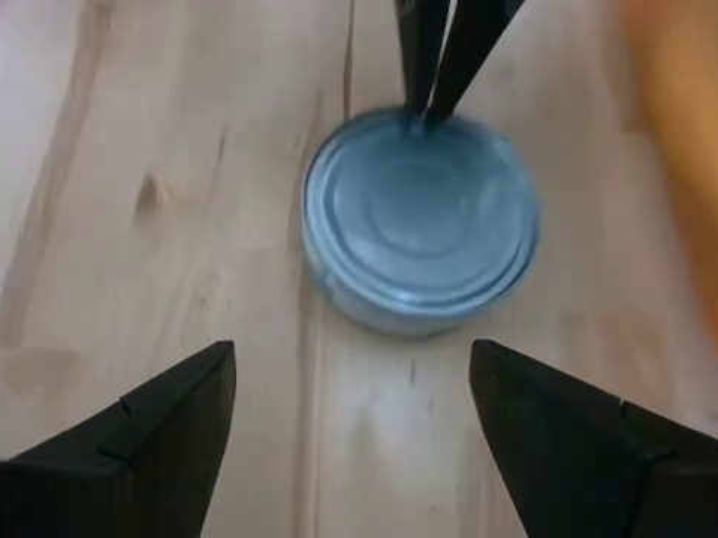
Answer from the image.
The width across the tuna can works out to 8.3 centimeters.
